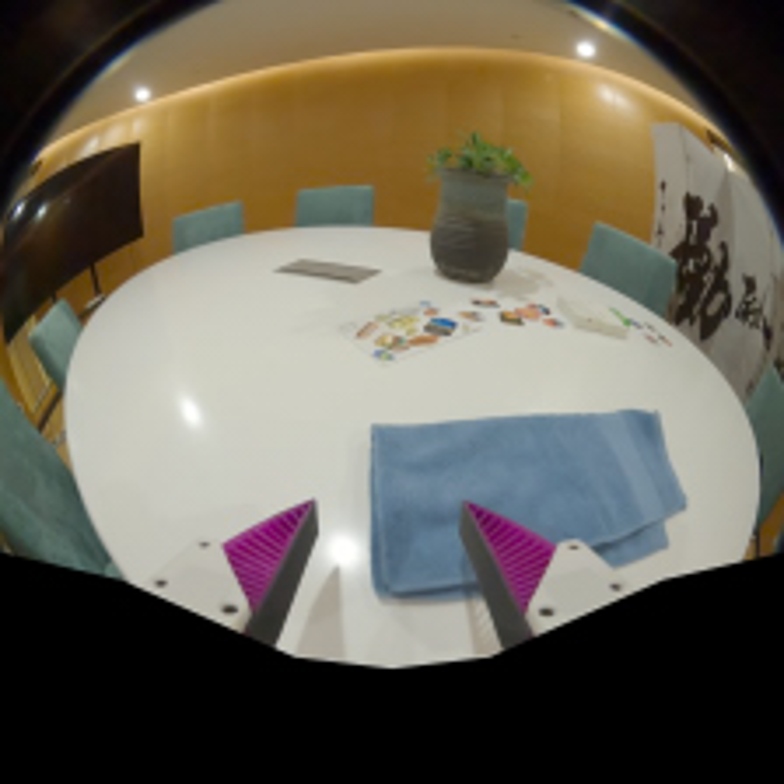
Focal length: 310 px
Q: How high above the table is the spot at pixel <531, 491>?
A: Measured up from the table, the spot at pixel <531, 491> is at 1.7 centimetres.
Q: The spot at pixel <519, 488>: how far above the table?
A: The spot at pixel <519, 488> is 1.8 centimetres above the table.
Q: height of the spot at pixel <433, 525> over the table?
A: The spot at pixel <433, 525> is 2.0 centimetres above the table.
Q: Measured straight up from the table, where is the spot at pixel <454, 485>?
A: Measured up from the table, the spot at pixel <454, 485> is at 2.1 centimetres.
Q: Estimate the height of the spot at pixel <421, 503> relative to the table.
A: The spot at pixel <421, 503> is 2.6 centimetres above the table.
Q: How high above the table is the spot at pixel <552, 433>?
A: Measured up from the table, the spot at pixel <552, 433> is at 1.6 centimetres.
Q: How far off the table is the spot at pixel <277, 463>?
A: Measured up from the table, the spot at pixel <277, 463> is at 0.0 centimetres.
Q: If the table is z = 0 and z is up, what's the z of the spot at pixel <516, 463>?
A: Relative to the table, the height of the spot at pixel <516, 463> is 1.7 centimetres.
